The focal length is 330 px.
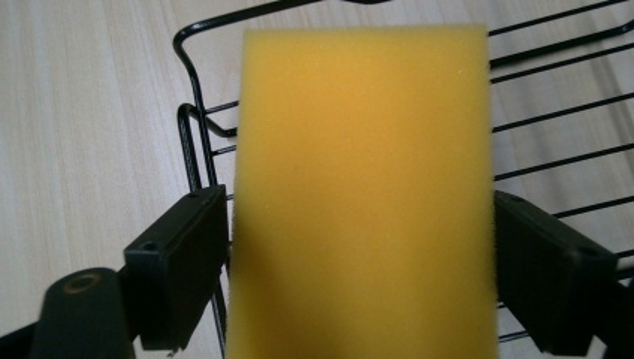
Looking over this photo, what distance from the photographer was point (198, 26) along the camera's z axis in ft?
0.38

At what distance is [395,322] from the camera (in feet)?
0.23

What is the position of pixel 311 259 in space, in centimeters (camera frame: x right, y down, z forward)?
(-0.1, 1.8, 7.3)

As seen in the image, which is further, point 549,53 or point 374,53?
point 549,53

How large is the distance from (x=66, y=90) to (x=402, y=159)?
0.19 m

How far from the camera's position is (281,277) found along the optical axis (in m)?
0.07

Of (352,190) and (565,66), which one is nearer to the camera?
(352,190)

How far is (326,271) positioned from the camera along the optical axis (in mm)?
72

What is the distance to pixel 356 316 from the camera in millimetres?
70

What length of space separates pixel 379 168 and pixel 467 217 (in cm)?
2.3

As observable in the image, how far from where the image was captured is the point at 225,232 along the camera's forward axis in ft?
0.28

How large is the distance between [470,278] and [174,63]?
0.554ft

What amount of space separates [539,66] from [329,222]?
0.14 meters

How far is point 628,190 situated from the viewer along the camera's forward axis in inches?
5.72

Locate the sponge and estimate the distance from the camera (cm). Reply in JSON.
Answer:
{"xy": [362, 187], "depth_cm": 7.5}

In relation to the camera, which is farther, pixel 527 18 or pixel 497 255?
pixel 527 18

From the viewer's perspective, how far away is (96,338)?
0.149 feet

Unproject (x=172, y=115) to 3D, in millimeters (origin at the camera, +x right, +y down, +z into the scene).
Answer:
(-74, -33, 167)
